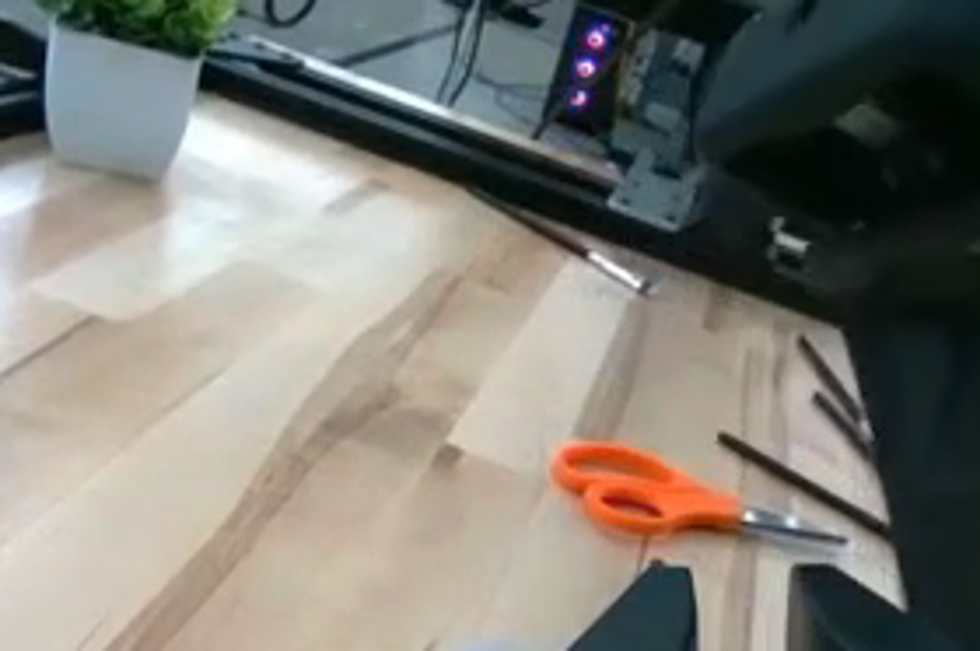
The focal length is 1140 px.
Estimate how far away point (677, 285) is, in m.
0.720
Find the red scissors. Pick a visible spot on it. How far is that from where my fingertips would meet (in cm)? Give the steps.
Where the fingertips would meet: pixel (747, 608), depth: about 11.0 cm
Red scissors: pixel (638, 491), depth: about 45.2 cm
Ahead = object depth - fingertip depth = 45.2 - 11.0 = 34.2 cm
Right of the fingertips: about -1.2 cm
Down from the fingertips: about 1.3 cm
Distance = sqrt(ahead^2 + right^2 + down^2) = sqrt(34.2^2 + (-1.2)^2 + 1.3^2) = 34.2 cm
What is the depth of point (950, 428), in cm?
18.0
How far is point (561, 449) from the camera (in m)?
0.461
